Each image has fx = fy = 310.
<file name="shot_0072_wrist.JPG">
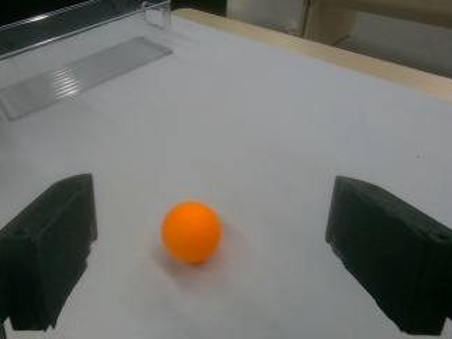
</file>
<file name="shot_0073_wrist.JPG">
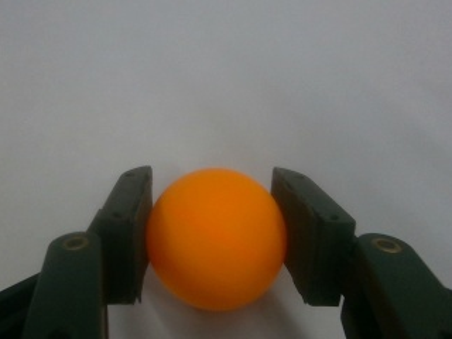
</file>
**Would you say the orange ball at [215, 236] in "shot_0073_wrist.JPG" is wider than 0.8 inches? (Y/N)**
Y.

